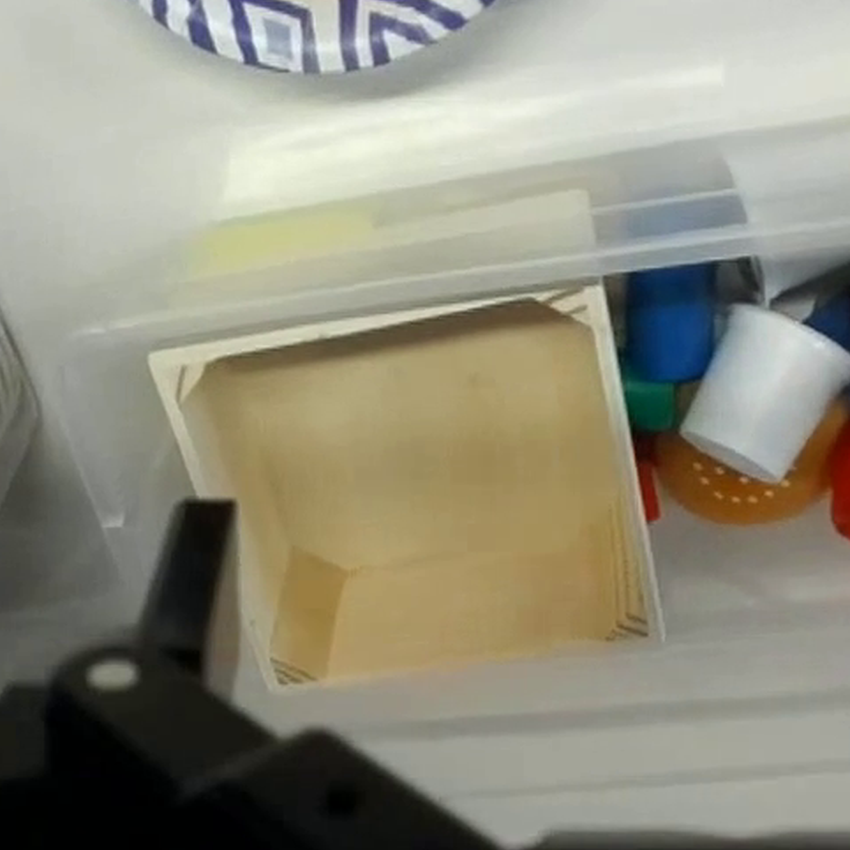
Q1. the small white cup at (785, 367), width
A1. I'd estimate 4 centimetres.

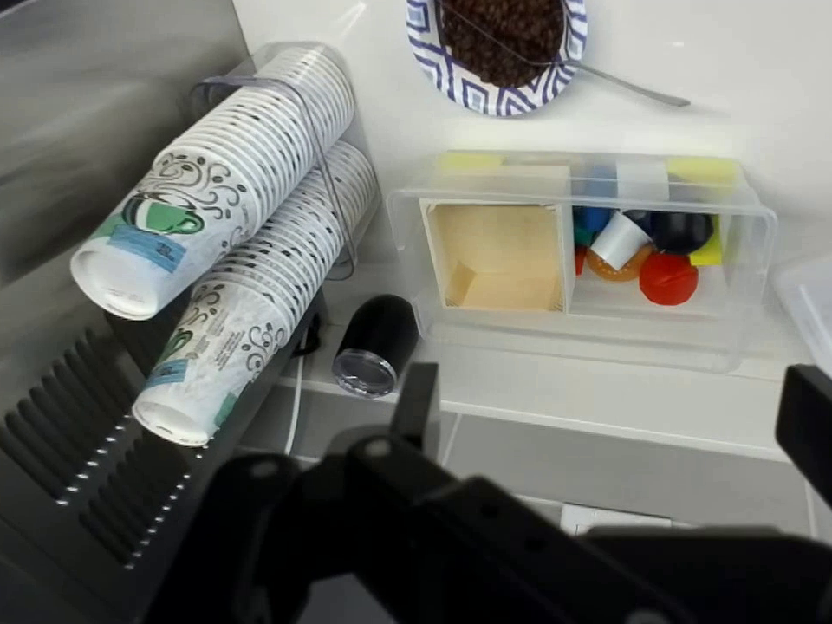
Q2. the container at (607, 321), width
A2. I'd estimate 35 centimetres.

